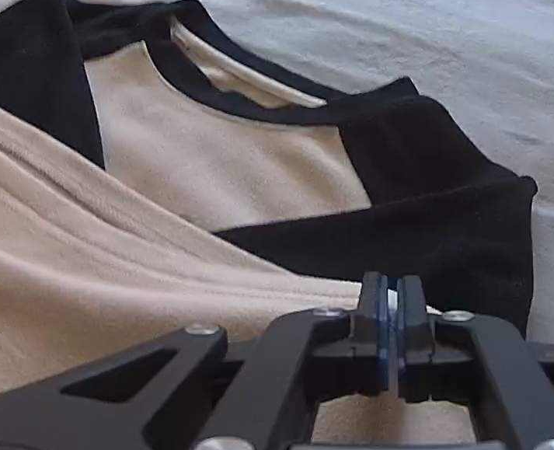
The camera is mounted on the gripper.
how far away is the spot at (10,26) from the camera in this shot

30.0 cm

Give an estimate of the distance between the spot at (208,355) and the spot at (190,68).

23.8 cm

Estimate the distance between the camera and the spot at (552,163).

28.1 cm

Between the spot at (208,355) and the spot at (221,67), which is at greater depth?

the spot at (221,67)

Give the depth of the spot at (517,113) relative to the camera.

30.9 cm

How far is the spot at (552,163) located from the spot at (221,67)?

18.8 cm

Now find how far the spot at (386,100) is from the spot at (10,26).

22.1 cm

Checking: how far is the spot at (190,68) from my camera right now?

30.0 cm

